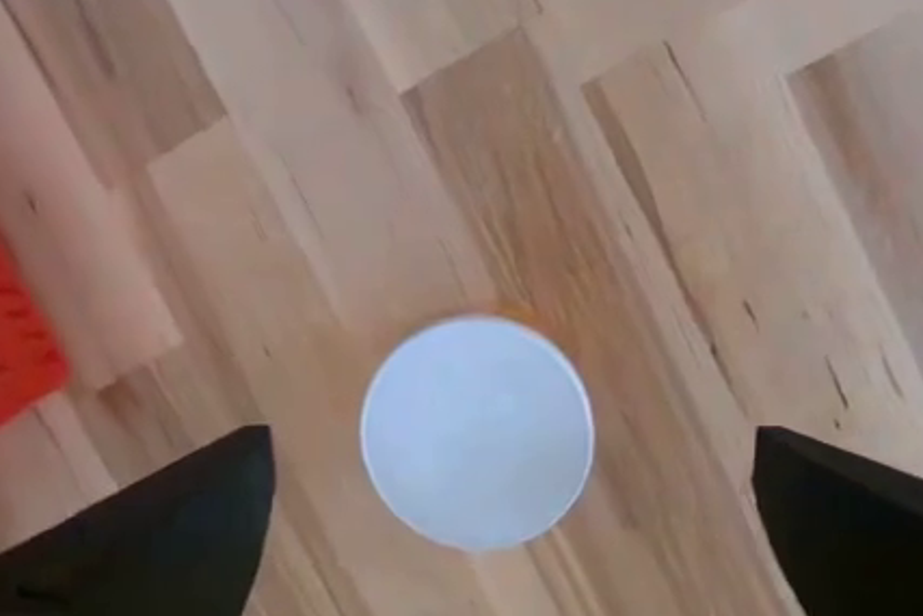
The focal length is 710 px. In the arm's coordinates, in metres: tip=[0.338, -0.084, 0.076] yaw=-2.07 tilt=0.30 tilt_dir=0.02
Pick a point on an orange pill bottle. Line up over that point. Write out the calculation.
Orange pill bottle: pixel (478, 433)
Where the gripper would land: (530, 419)
Offset right in the image: about -0.010 m
Offset up in the image: about -0.003 m
Image right, in the arm's axes = (cos(yaw), sin(yaw)) = (cos(-2.07), sin(-2.07)) = (-0.479, -0.878)
Image up, in the arm's axes = (-sin(yaw), cos(yaw)) = (0.878, -0.479)
Move = offset right * image right + offset up * image up = -0.010 * (-0.479, -0.878) + (-0.003) * (0.878, -0.479) = (0.002, 0.010) m
Goal = tip + move = (0.338, -0.084) + (0.002, 0.010) = (0.340, -0.074) m
Distance to move = sqrt(0.002^2 + 0.010^2) = 0.010 m
Lined up before the move (within 0.02 m)? 0.010 < 0.02, so yes
